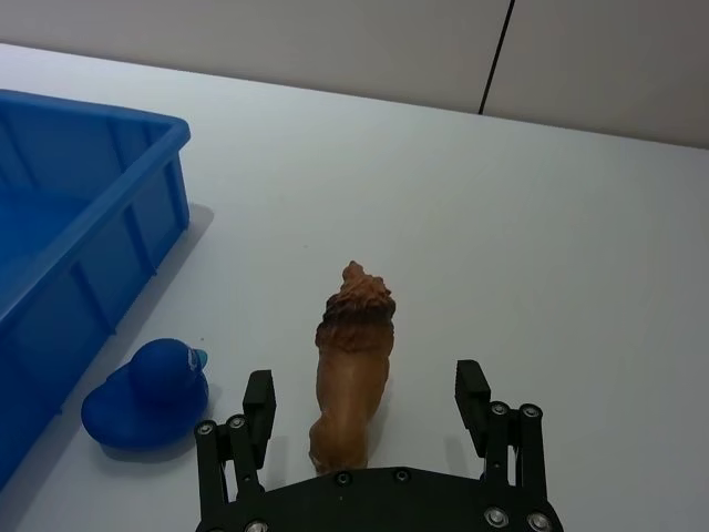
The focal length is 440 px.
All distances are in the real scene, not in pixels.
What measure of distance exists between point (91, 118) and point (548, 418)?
1.053 ft

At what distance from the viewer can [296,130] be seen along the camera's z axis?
42.7 cm

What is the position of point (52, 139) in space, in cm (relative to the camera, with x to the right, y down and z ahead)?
(-19.7, -8.3, 28.3)

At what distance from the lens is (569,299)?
11.71 inches

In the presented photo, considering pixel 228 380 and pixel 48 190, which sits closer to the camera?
pixel 228 380

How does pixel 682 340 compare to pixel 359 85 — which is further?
pixel 359 85

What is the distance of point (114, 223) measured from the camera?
0.721ft

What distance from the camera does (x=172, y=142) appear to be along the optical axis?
10.06 inches

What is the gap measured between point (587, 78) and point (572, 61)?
1.02 inches

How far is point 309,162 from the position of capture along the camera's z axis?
0.389 m

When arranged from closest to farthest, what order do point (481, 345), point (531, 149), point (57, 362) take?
1. point (57, 362)
2. point (481, 345)
3. point (531, 149)

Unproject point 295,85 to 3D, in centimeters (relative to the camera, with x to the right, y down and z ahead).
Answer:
(-6.6, -20.8, 50.2)

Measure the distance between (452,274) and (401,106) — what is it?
252 millimetres

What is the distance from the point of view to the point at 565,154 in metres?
0.441

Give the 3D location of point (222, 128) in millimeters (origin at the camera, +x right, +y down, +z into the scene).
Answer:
(-125, -133, 418)

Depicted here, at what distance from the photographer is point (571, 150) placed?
450 mm

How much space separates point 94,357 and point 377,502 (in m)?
0.190

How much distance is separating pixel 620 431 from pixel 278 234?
0.793ft

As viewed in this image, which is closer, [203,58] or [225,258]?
[225,258]

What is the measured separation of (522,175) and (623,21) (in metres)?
0.180

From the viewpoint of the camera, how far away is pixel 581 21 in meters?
0.419

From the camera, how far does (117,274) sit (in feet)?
0.773

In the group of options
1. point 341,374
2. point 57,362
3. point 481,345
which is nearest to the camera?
point 341,374
